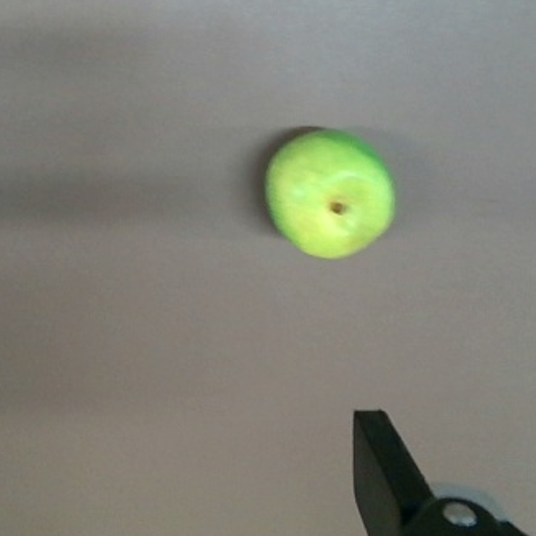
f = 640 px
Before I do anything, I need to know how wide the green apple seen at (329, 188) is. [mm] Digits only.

74

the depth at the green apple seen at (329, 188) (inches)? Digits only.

15.3

